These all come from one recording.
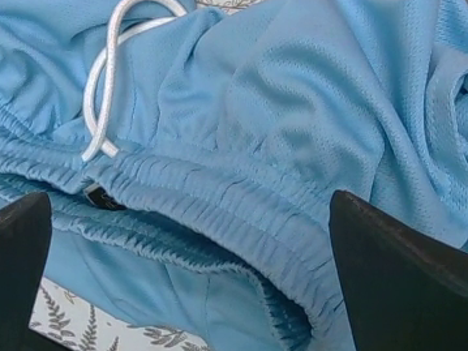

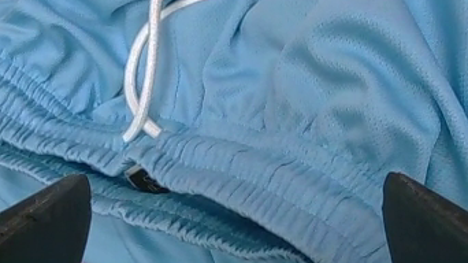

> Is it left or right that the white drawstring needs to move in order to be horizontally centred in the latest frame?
right
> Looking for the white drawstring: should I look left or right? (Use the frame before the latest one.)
left
